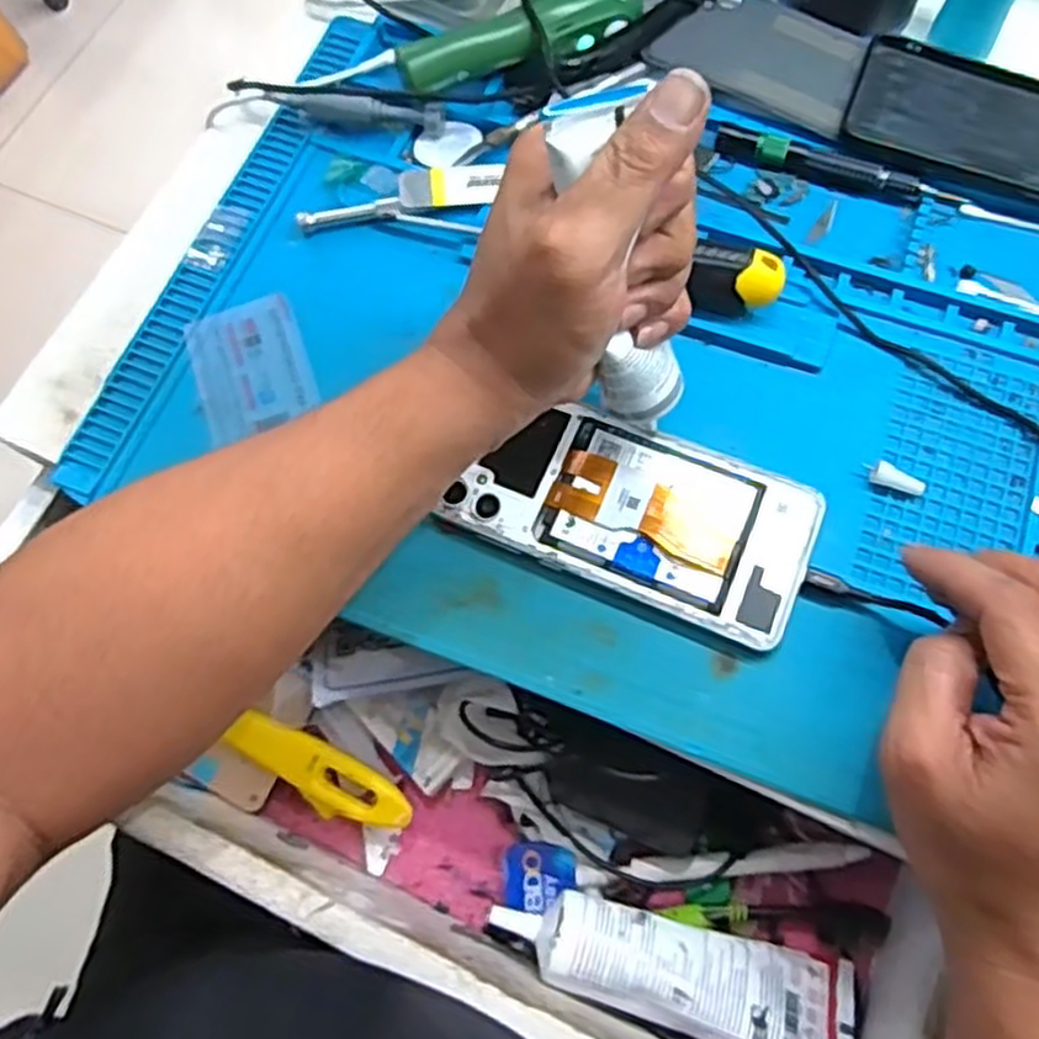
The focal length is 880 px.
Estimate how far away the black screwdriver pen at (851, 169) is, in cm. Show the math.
Edge pixels: (712, 136), (960, 204)
True span across the line of sight ≈ 13.4 cm
Apparent span = √((960 − 712)² + (204 − 136)²) = 257 px
Distance from the camera = focal length × true span ÷ apparent span = 880 × 13.4 ÷ 257 = 45.9 cm
